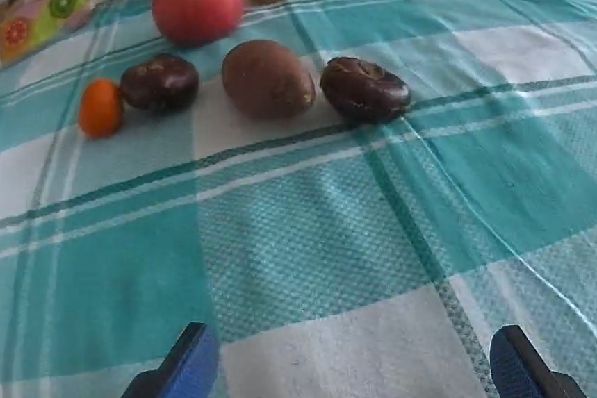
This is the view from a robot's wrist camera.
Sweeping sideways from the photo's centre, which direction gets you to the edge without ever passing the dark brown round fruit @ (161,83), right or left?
right
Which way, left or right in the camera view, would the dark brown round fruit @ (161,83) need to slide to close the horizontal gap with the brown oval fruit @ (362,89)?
right
